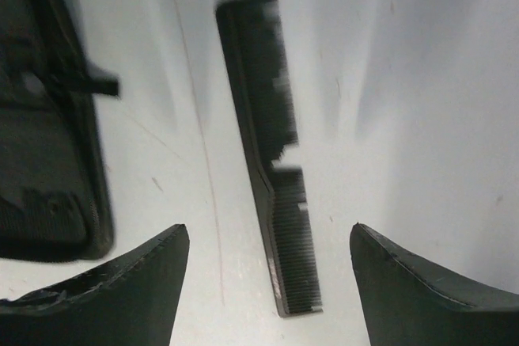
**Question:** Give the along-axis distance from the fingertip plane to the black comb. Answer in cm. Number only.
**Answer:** 6.7

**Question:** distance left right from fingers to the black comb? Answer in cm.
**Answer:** left by 0.9

